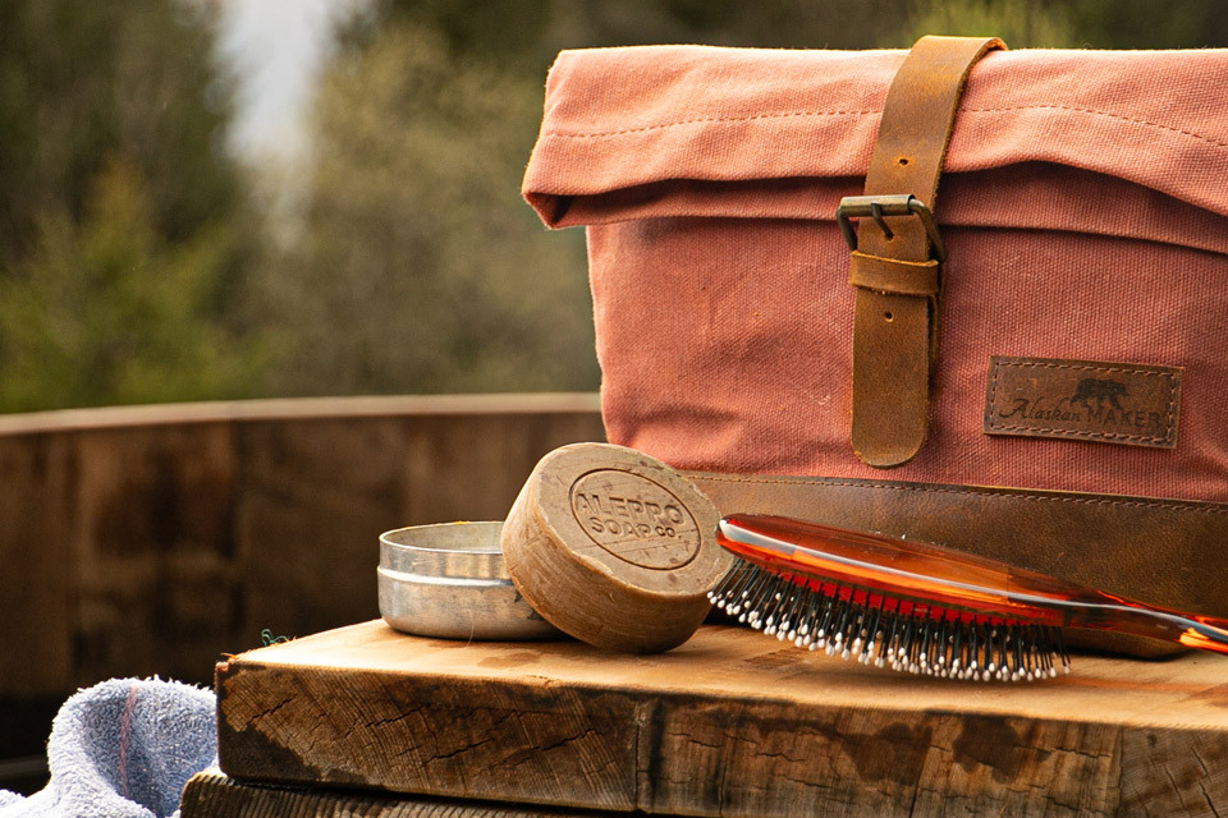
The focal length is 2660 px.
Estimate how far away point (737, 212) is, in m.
0.875
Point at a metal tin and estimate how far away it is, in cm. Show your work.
Position in the image: (453, 583)
Endpoints: (379, 554), (562, 635)
Size in pixels = √((562 − 379)² + (635 − 554)²) = 200 px
Actual size ≈ 6.3 cm
Depth = focal length × actual size ÷ size in pixels = 2660 × 6.3 ÷ 200 = 83.8 cm
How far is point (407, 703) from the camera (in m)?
0.781
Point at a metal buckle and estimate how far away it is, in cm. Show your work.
Position in the image: (880, 215)
Endpoints: (837, 208), (936, 225)
Size in pixels = √((936 − 837)² + (225 − 208)²) = 100 px
Actual size ≈ 3.2 cm
Depth = focal length × actual size ÷ size in pixels = 2660 × 3.2 ÷ 100 = 85.1 cm
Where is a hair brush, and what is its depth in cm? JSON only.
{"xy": [988, 614], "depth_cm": 78.4}
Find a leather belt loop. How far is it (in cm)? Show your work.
Position in the image: (905, 252)
Endpoints: (876, 467), (931, 37)
Size in pixels = √((931 − 876)² + (467 − 37)²) = 434 px
Actual size ≈ 13.8 cm
Depth = focal length × actual size ÷ size in pixels = 2660 × 13.8 ÷ 434 = 84.6 cm
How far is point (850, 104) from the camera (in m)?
0.874
